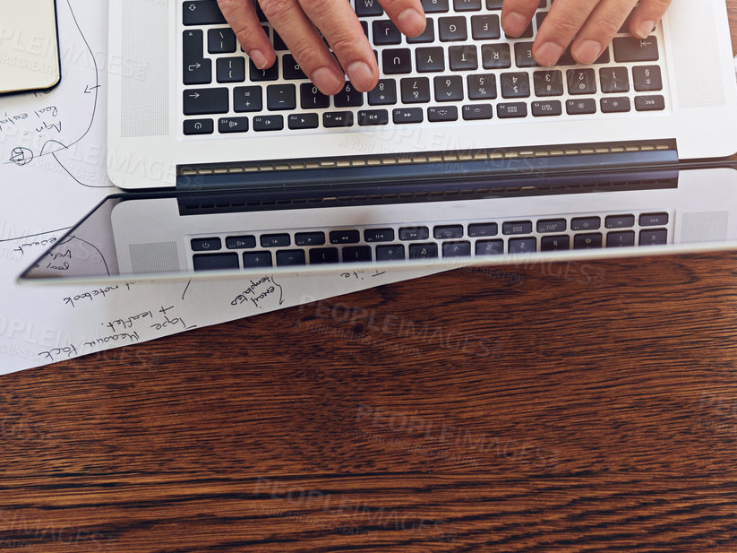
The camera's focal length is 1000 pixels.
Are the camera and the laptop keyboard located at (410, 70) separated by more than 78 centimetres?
No.
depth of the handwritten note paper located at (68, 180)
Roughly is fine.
56 centimetres.
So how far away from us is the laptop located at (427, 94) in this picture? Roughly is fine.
55 centimetres.
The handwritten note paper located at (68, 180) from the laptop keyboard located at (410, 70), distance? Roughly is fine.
20 centimetres.
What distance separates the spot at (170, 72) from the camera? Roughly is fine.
55 centimetres.
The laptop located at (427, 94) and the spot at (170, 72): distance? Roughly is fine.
14 centimetres.
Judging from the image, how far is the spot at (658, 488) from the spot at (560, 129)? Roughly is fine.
20 centimetres.
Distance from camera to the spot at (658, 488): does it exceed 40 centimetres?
Yes.
